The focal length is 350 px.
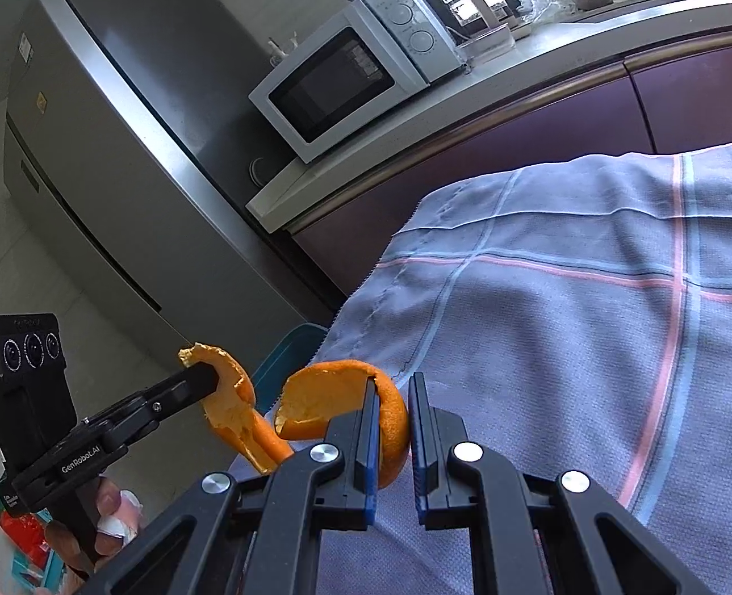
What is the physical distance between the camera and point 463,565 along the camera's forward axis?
0.394 ft

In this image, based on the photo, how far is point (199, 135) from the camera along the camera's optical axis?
2.213 feet

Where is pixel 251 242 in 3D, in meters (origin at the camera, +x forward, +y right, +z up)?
(0.727, -0.250, 0.119)

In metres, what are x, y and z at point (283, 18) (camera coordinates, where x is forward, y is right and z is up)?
(0.853, -0.291, 0.914)

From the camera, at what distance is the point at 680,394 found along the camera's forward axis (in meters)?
0.11

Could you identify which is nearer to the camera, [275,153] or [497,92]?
[497,92]

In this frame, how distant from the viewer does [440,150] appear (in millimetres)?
524

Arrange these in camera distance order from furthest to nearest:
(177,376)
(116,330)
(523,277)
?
1. (116,330)
2. (523,277)
3. (177,376)

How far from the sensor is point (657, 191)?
175 mm

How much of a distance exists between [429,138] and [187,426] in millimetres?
1492

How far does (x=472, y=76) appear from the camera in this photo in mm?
488

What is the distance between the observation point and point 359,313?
0.33 meters

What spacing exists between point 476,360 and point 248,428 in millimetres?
143

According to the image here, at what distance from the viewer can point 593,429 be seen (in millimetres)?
128

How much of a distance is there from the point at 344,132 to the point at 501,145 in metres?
0.40

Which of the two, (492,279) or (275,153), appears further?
(275,153)

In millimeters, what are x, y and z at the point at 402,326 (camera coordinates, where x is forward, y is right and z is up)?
(274, 29, -23)

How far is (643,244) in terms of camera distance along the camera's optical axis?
0.17m

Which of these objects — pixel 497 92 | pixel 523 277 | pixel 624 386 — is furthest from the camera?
pixel 497 92

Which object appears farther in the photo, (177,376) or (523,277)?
(523,277)

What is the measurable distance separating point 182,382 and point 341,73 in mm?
719

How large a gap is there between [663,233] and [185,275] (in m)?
0.91

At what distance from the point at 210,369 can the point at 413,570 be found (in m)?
0.15
